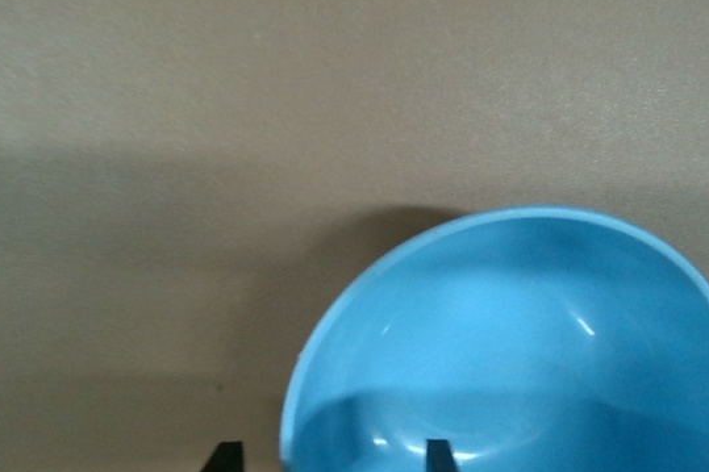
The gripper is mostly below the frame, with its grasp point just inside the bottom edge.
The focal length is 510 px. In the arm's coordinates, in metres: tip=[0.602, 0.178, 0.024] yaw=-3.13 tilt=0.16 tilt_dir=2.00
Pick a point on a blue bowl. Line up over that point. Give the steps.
Blue bowl: pixel (551, 339)
Where the gripper would land: (335, 459)
Gap right in the picture ~ 0.082 m
Gap up in the picture ~ 0.028 m
Picture right, in the arm's axes = (cos(yaw), sin(yaw)) = (cos(-3.13), sin(-3.13)) = (-1.000, -0.012)
Picture up, in the arm's axes = (-sin(yaw), cos(yaw)) = (0.012, -1.000)
Move = gap right * picture right + gap up * picture up = 0.082 * (-1.000, -0.012) + 0.028 * (0.012, -1.000) = (-0.082, -0.029) m
Target = tip + move = (0.602, 0.178) + (-0.082, -0.029) = (0.520, 0.149) m
Length of the move = sqrt((-0.082)**2 + (-0.029)**2) = 0.087 m
Lined up before moving (within 0.02 m)? 0.087 >= 0.02, so no
